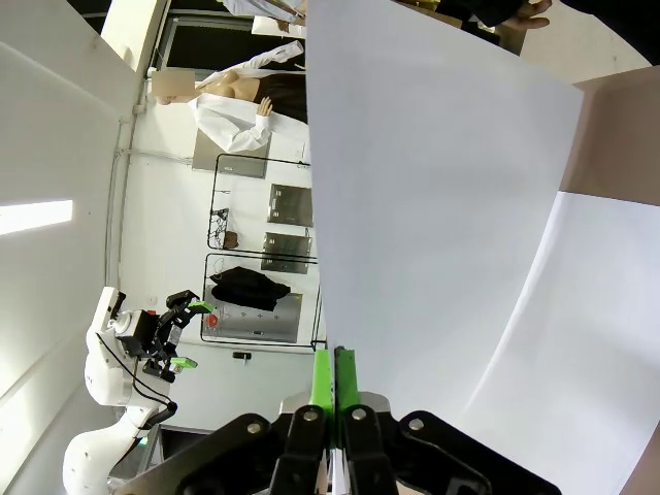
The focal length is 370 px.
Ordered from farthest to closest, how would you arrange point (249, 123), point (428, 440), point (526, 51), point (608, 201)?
1. point (249, 123)
2. point (526, 51)
3. point (608, 201)
4. point (428, 440)

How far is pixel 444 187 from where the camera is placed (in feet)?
0.526

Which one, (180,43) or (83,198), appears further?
(180,43)

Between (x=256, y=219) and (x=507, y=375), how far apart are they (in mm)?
4160

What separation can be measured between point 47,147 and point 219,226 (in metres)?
2.274

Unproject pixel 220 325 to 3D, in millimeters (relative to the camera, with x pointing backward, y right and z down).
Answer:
(-4428, -1397, 816)

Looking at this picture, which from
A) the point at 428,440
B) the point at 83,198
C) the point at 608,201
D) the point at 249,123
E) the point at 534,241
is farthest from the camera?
the point at 83,198

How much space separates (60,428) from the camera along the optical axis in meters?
2.405

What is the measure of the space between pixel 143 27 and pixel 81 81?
141.1cm

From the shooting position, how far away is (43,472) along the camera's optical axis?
77.25 inches

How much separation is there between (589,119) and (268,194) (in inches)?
164.54

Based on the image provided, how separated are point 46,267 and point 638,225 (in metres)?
3.266

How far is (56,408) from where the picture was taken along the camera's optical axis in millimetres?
2384

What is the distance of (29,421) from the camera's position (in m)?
1.907

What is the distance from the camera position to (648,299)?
0.473 ft

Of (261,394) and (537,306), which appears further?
(261,394)

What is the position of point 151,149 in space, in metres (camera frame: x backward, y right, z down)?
(-3.875, -2.130, -1.295)

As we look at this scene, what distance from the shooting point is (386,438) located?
0.305 feet

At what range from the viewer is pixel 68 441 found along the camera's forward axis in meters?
2.526

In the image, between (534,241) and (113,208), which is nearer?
(534,241)

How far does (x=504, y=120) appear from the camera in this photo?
167 millimetres

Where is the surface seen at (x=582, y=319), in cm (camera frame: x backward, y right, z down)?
(-19.1, 15.3, 3.7)

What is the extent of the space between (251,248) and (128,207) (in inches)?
62.54
